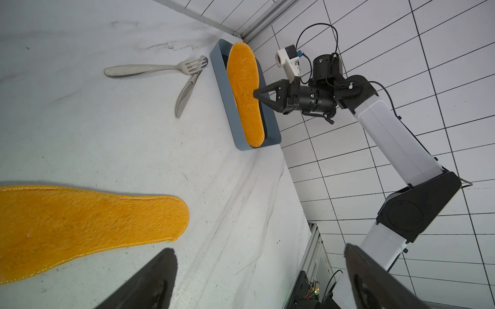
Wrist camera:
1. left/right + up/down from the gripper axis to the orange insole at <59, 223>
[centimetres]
Shift 20.4cm left and 5.2cm down.
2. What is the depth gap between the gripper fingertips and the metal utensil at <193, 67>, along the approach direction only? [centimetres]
About 36.1cm along the axis.
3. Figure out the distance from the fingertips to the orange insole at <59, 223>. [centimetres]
roughly 22.1cm
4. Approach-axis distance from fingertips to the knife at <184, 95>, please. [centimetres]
Approx. 30.0cm.
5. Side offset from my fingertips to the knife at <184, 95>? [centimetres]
Looks like 14.2cm left.
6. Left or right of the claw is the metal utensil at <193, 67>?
Pretty sure it's left.
